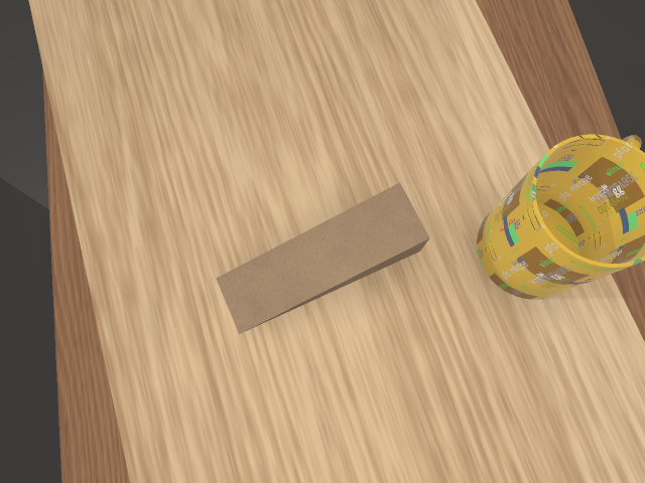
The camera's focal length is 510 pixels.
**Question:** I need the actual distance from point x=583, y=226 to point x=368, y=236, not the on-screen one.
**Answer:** 17.6cm

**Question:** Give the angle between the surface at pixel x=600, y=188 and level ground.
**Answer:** 90°

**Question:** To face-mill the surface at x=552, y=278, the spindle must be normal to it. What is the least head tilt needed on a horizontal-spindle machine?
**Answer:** 0°

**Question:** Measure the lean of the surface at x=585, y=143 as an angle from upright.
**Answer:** 1°

